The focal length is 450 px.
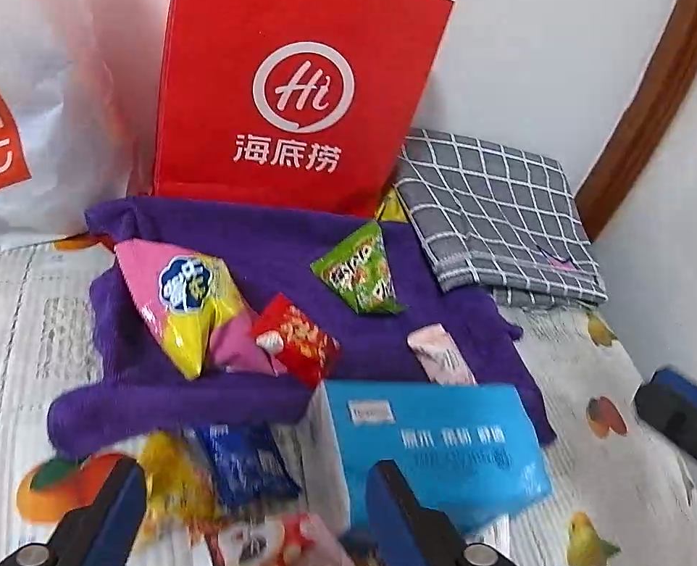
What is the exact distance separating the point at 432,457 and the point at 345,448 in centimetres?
5.2

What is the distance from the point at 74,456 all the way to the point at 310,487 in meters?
0.143

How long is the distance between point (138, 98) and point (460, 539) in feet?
1.510

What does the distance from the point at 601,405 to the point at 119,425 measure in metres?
0.472

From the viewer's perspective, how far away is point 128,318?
0.260 metres

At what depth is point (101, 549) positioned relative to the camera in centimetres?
6.4

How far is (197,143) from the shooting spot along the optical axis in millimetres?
348

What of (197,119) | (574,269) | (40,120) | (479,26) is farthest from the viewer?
(574,269)

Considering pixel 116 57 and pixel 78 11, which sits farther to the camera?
pixel 116 57

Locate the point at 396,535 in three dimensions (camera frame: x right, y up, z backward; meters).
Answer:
(0.013, -0.053, -0.085)

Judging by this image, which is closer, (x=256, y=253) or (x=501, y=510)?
(x=501, y=510)

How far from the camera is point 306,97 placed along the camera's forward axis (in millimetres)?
348

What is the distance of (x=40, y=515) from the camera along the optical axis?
174mm

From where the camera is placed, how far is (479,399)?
27.8 cm

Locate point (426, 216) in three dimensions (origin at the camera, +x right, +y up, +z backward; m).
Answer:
(0.080, 0.068, -0.448)

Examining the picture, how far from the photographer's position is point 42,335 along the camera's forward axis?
257 millimetres

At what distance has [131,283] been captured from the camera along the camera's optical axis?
0.855 ft

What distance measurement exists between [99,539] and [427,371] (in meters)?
0.312

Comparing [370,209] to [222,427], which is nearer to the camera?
[222,427]

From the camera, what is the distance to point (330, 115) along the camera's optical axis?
36.7 cm

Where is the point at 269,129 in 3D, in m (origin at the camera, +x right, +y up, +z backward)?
(-0.062, 0.132, -0.361)

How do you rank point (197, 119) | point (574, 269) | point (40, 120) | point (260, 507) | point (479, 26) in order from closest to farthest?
point (260, 507), point (40, 120), point (197, 119), point (479, 26), point (574, 269)

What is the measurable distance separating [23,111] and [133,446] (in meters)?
0.245
